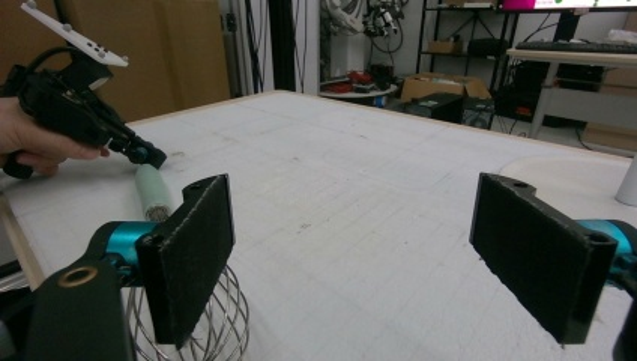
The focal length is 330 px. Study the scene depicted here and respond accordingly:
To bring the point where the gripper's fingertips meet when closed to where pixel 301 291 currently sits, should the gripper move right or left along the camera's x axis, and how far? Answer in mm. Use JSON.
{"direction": "left", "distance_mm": 20}

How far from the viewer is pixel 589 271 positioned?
6.1 centimetres

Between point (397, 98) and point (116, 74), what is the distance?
93.54 inches

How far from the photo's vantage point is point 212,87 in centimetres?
204.6

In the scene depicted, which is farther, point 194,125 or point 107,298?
point 194,125

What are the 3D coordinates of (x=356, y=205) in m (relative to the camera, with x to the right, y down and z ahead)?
(0.037, 0.023, 0.306)

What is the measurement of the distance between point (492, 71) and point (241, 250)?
327.2cm

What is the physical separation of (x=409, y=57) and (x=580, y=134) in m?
1.669

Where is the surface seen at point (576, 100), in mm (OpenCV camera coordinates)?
(1224, -383, 1530)

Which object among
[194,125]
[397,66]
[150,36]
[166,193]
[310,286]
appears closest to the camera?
[310,286]

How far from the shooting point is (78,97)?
323 millimetres

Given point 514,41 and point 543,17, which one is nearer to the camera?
point 543,17

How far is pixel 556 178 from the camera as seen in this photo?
1.068 ft

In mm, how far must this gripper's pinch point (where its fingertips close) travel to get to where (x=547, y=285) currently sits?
60

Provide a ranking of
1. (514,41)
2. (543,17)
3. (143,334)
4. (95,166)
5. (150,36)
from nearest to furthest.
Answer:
1. (143,334)
2. (95,166)
3. (150,36)
4. (543,17)
5. (514,41)

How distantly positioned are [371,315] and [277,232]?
0.352 ft

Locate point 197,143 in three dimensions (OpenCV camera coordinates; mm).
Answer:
(-169, -53, 457)

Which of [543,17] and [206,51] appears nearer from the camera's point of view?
[206,51]

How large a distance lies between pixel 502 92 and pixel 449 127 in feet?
8.278

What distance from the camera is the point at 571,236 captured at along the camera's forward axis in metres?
0.064

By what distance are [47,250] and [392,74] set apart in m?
3.395

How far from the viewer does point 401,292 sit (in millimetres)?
212

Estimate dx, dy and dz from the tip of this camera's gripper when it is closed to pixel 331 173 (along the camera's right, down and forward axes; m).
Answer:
(0.006, -0.016, 0.255)

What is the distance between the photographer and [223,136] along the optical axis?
48.6 cm

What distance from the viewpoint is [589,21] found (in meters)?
2.325

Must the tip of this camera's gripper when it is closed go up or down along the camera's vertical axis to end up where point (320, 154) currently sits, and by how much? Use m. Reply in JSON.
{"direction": "up", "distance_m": 0.043}

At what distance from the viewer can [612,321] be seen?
0.191 m
